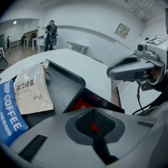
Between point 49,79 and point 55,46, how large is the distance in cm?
326.0

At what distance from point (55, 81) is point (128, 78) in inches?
7.64

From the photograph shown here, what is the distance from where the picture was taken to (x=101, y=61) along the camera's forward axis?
1.722 m

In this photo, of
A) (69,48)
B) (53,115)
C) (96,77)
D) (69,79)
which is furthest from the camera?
(69,48)

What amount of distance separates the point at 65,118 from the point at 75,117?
0.012m

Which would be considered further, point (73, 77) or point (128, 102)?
point (128, 102)

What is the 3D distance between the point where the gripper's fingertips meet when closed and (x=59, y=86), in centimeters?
11.4

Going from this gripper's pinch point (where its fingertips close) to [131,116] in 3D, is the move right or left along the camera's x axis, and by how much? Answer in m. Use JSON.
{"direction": "right", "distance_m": 0.029}

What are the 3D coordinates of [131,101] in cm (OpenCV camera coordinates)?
(102.6, 41.2, 76.2)

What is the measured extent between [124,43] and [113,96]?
69.35 inches

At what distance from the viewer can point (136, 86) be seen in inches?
29.46

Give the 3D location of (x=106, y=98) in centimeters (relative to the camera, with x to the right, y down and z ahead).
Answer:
(10.9, 7.2, 21.8)

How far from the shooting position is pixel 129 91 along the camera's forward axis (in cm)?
95.0

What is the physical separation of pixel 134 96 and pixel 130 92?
0.187m

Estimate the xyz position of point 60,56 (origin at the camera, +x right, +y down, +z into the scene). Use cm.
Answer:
(-21.5, -24.0, 40.6)

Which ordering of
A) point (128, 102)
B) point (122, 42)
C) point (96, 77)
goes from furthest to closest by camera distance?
point (122, 42) > point (128, 102) > point (96, 77)

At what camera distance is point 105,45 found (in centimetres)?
141.6

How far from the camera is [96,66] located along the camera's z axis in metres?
0.448

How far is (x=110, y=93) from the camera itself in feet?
0.820

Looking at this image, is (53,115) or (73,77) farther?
(73,77)

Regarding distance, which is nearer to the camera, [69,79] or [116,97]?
[69,79]

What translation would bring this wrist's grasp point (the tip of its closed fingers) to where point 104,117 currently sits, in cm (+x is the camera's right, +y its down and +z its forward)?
(-0.1, -0.6, -5.3)

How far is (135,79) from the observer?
0.219 ft

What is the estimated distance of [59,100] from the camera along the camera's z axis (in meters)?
0.116

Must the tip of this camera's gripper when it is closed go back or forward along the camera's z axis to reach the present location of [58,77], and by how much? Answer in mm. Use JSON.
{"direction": "forward", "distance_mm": 60}

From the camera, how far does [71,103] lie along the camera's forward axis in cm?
11.8

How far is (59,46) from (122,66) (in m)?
3.182
